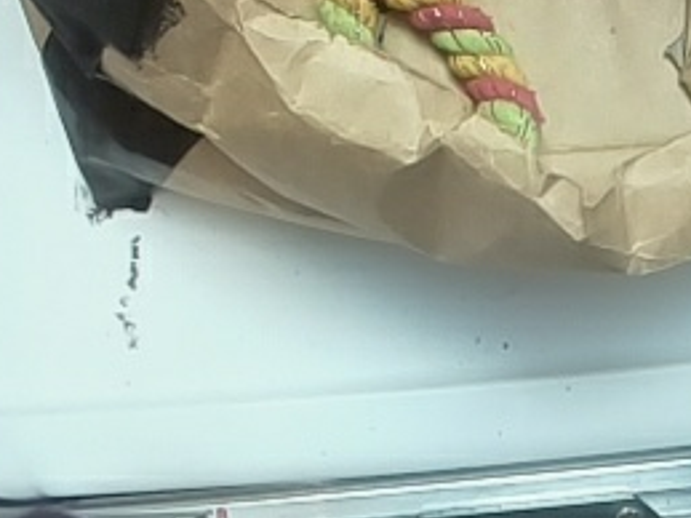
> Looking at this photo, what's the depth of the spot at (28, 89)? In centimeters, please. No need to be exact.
About 29 cm.
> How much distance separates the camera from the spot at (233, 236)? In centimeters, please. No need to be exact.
About 28 cm.
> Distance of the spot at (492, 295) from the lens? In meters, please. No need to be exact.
About 0.27 m.
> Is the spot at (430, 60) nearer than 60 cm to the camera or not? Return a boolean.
True
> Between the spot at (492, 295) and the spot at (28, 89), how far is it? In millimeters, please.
About 164 mm.
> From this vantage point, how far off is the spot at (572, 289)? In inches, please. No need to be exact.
About 11 in.
